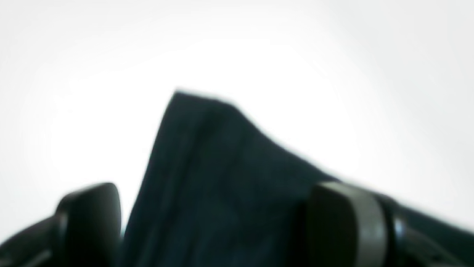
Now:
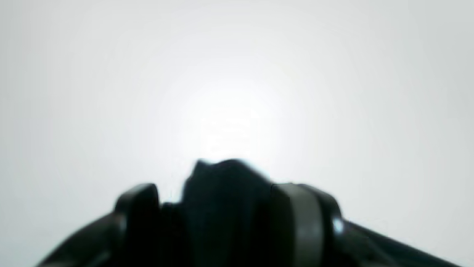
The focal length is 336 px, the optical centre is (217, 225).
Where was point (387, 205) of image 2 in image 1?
out of view
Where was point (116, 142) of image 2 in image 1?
out of view
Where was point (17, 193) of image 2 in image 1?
out of view
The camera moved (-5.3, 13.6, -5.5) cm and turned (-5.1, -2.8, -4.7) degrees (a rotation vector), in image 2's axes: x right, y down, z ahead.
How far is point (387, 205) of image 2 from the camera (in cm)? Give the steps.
In image 1: out of view, so can't triangulate
Estimated depth ≈ 15.9 cm
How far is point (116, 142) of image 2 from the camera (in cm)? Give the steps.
In image 1: out of view, so can't triangulate
Estimated depth ≈ 15.0 cm
